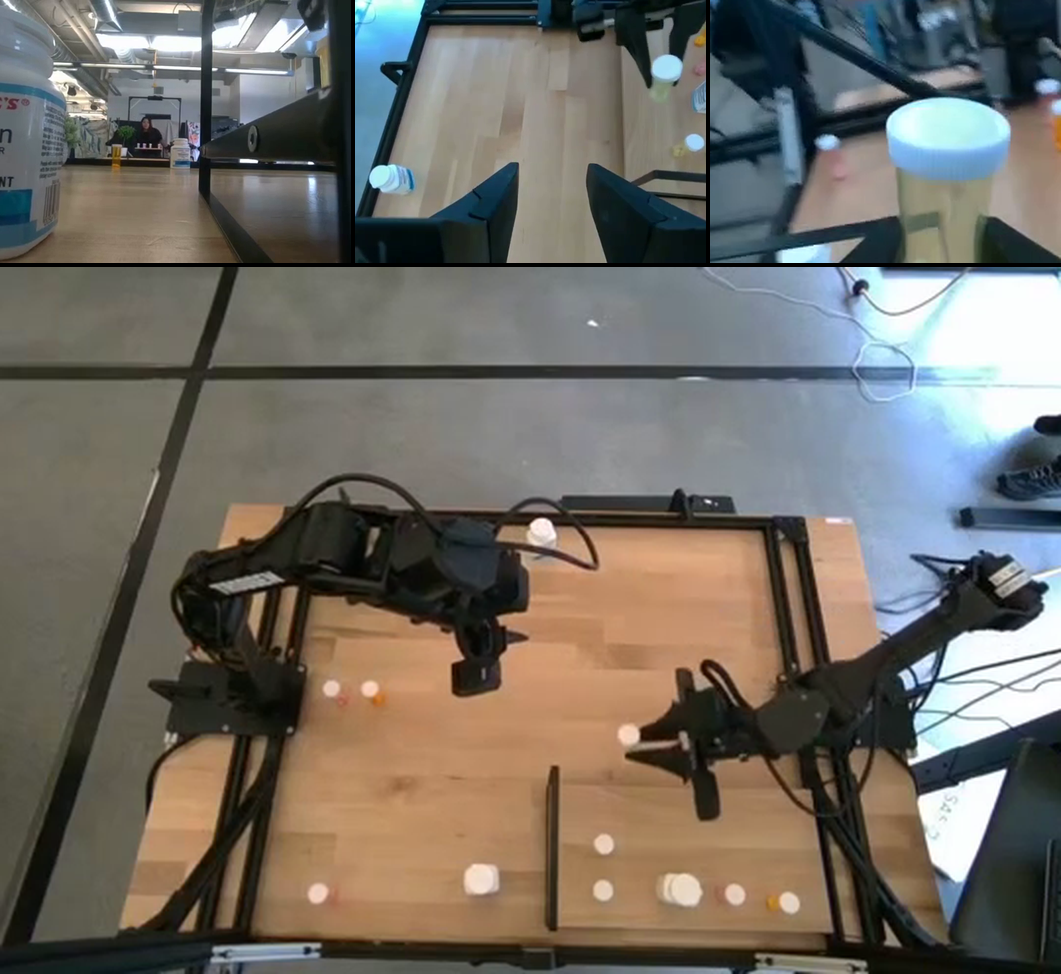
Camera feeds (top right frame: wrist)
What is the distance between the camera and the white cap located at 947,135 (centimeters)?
Roughly 8.6 centimeters.
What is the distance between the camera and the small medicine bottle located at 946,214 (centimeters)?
Roughly 8.8 centimeters.
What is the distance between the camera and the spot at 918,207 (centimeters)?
Roughly 8.9 centimeters.
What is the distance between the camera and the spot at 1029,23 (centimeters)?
Roughly 60.4 centimeters.
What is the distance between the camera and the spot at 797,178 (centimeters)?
Roughly 62.8 centimeters.
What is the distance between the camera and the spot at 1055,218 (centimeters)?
Roughly 42.0 centimeters.
